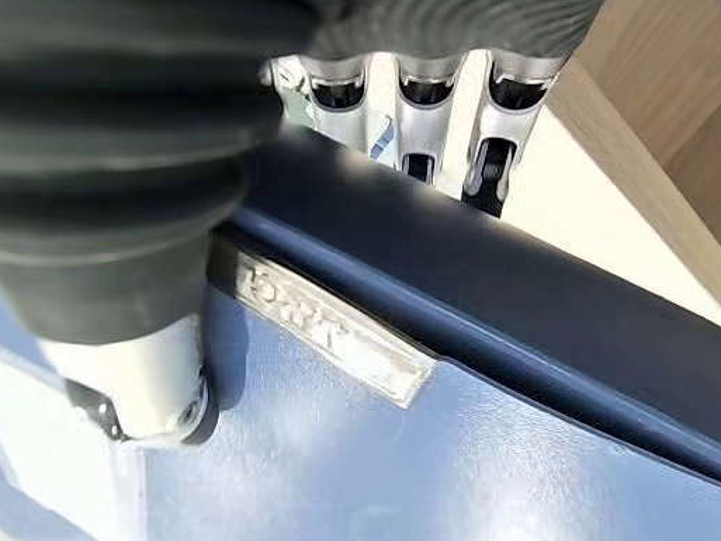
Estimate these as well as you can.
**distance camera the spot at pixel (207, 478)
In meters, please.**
Along the camera's viewing axis, the spot at pixel (207, 478) is 0.133 m out.

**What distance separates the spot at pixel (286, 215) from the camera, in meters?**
Looking through the camera, the spot at pixel (286, 215) is about 0.089 m away.

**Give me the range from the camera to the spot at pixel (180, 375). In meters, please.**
Judging by eye, the spot at pixel (180, 375) is 0.095 m from the camera.

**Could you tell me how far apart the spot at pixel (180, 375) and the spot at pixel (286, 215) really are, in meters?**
Measured in 3D, the distance from the spot at pixel (180, 375) to the spot at pixel (286, 215) is 0.043 m.

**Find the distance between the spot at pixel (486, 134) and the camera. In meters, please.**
The spot at pixel (486, 134) sits 0.126 m from the camera.

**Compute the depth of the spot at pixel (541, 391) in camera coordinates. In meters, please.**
Measured from the camera, the spot at pixel (541, 391) is 0.089 m away.

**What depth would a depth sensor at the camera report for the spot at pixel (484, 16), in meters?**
In this image, the depth of the spot at pixel (484, 16) is roughly 0.076 m.

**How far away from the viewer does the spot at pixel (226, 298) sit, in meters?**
Along the camera's viewing axis, the spot at pixel (226, 298) is 0.095 m out.

